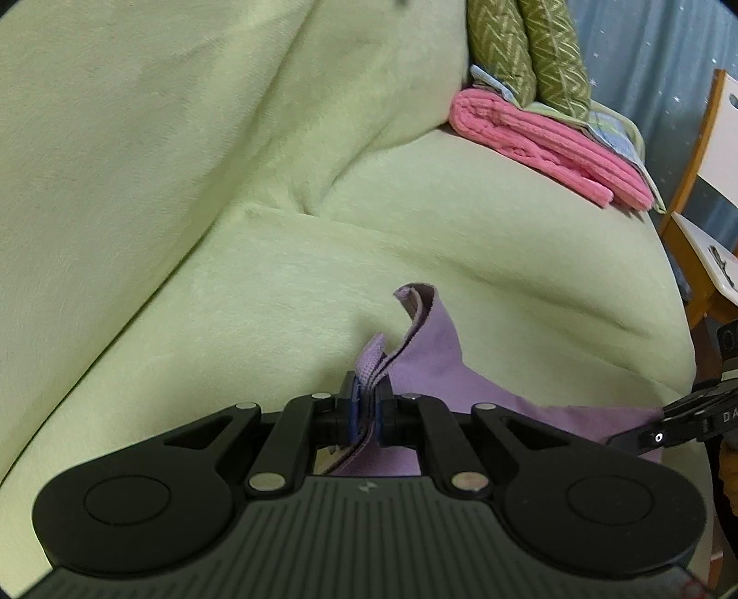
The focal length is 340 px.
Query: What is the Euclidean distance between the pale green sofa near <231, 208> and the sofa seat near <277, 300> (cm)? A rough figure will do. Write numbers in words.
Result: thirteen centimetres
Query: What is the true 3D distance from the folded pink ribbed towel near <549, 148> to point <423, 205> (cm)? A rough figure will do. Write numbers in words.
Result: thirty-three centimetres
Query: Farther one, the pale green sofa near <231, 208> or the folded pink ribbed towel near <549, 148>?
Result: the folded pink ribbed towel
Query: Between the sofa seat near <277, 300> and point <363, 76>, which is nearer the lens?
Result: the sofa seat near <277, 300>
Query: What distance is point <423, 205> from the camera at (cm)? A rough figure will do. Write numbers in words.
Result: forty centimetres
